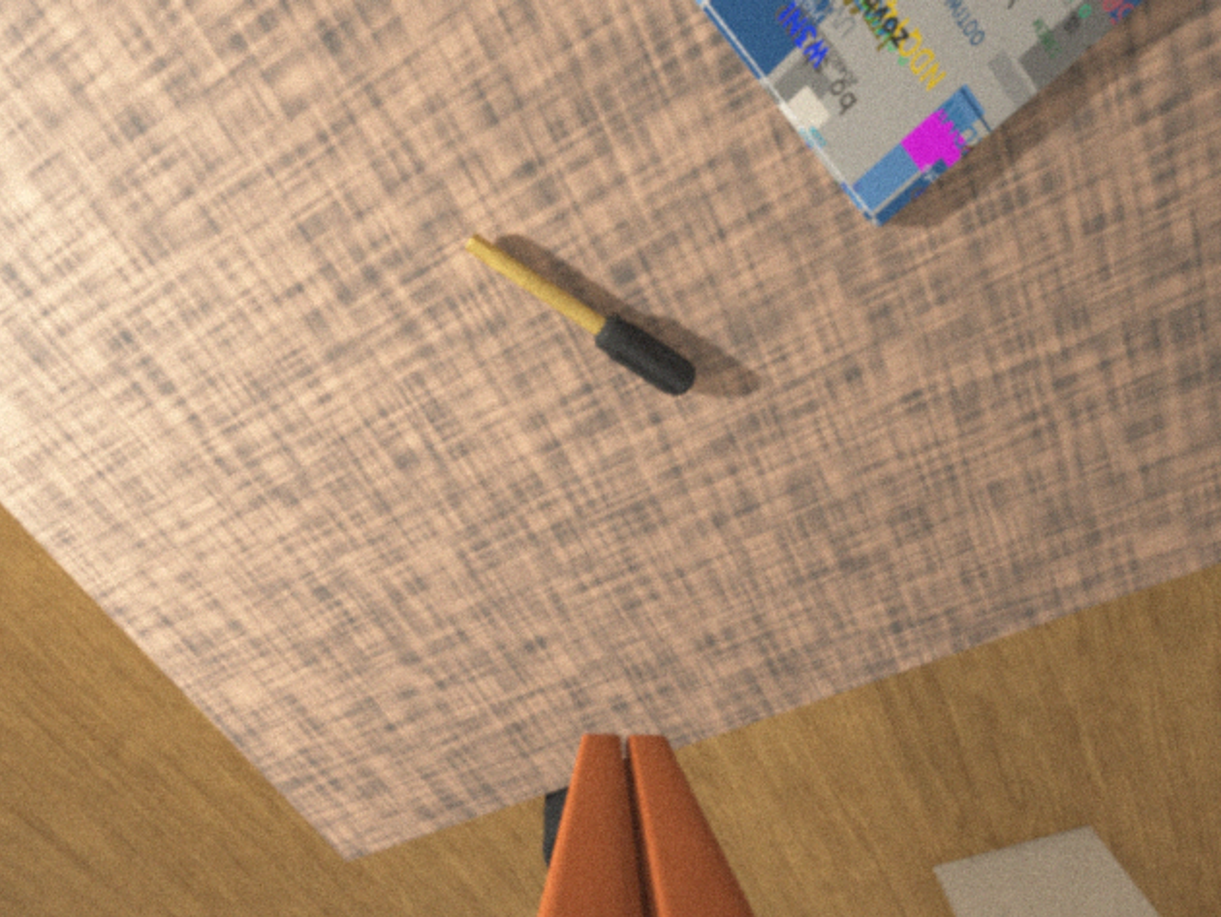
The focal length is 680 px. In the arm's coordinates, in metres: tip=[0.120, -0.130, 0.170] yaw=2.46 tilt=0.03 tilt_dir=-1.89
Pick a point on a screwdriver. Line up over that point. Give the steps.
Screwdriver: pixel (603, 330)
Spot straight below the gripper: (582, 350)
Offset right in the image: about 0.008 m
Offset up in the image: about 0.012 m
Image right, in the arm's axes = (cos(yaw), sin(yaw)) = (cos(2.46), sin(2.46)) = (-0.777, 0.630)
Image up, in the arm's axes = (-sin(yaw), cos(yaw)) = (-0.630, -0.777)
Move = offset right * image right + offset up * image up = 0.008 * (-0.777, 0.630) + 0.012 * (-0.630, -0.777) = (-0.014, -0.004) m
Target = tip + move = (0.120, -0.130) + (-0.014, -0.004) = (0.106, -0.134) m
Length of the move = sqrt((-0.014)^2 + (-0.004)^2) = 0.015 m
Lined up already (within 0.02 m)? 0.015 < 0.02, so yes
